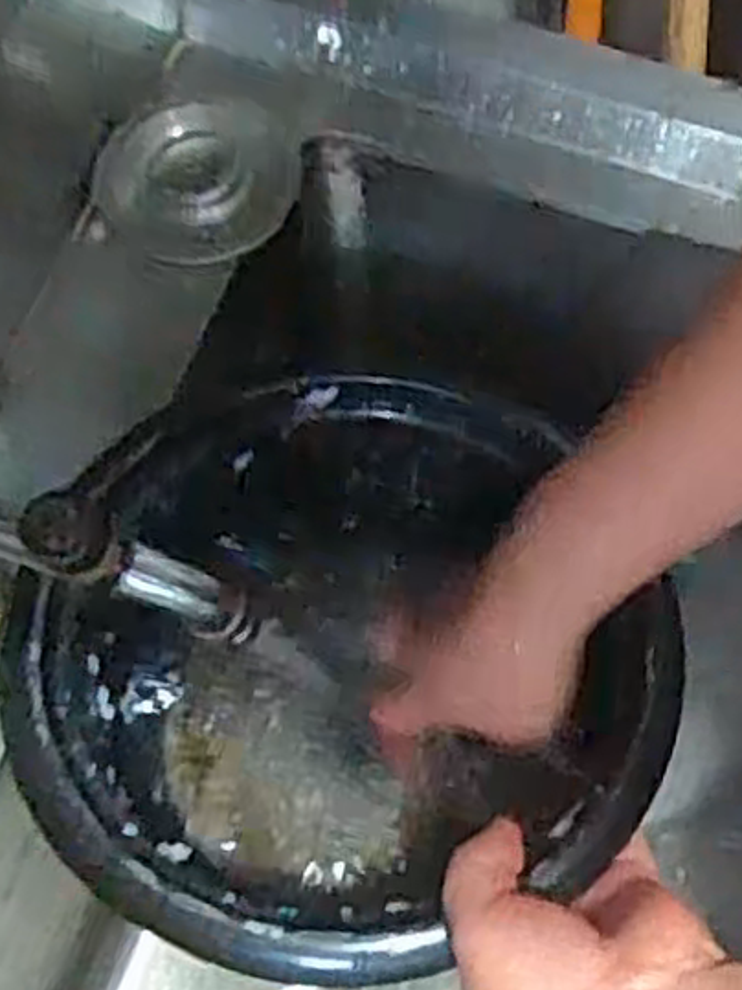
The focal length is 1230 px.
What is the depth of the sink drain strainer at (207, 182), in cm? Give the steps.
Edge pixels: (91, 182), (301, 182)
Physical size ≈ 9.0 cm
Apparent size = 301 − 91 = 210 px
Distance from the camera = focal length × physical size / apparent size = 1230 × 9.0 / 210 = 52.7 cm
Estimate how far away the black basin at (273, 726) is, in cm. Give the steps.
Edge pixels: (0, 679), (683, 679)
Physical size ≈ 27.3 cm
Apparent size = 683 − 0 = 683 px
Distance from the camera = focal length × physical size / apparent size = 1230 × 27.3 / 683 = 49.2 cm
